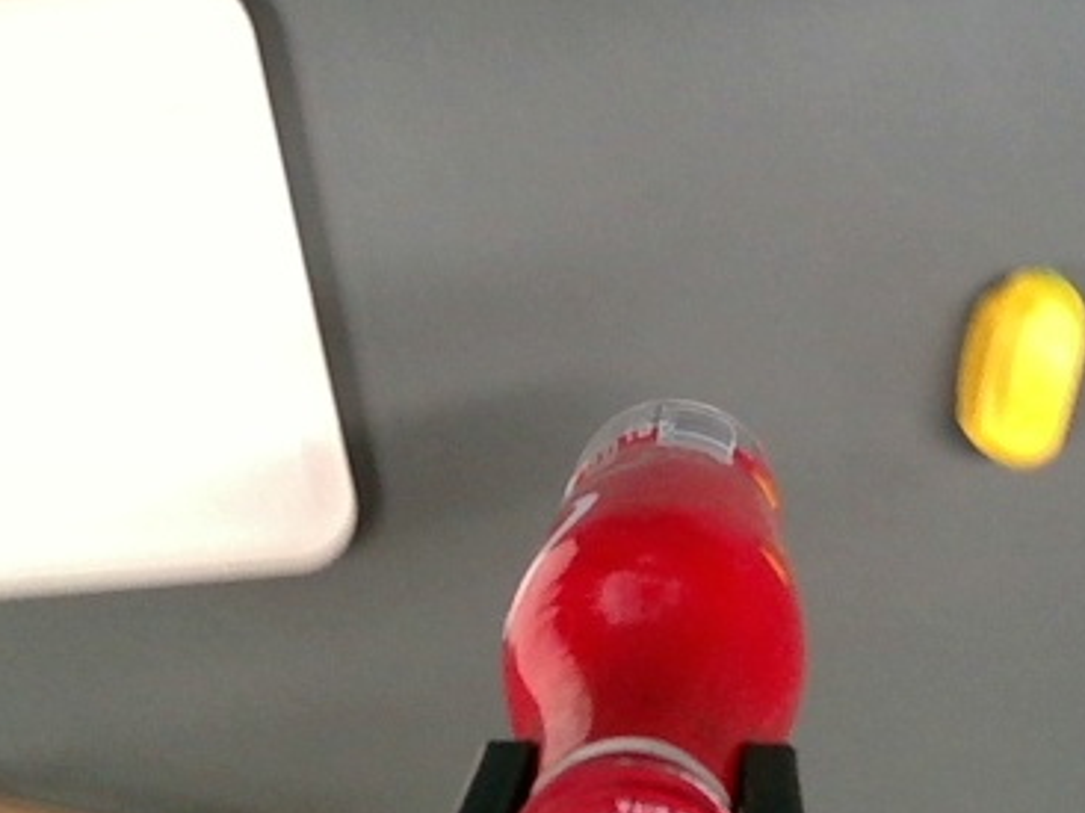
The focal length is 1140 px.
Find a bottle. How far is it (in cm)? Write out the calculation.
Position in the image: (657, 595)
Edges: (512, 730), (787, 730)
Size in the image = 787 − 512 = 275 px
Actual size ≈ 4.0 cm
Distance = focal length × actual size ÷ size in the image = 1140 × 4.0 ÷ 275 = 16.6 cm
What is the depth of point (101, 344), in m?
0.494
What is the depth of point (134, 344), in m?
0.495
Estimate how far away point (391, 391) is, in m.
0.507
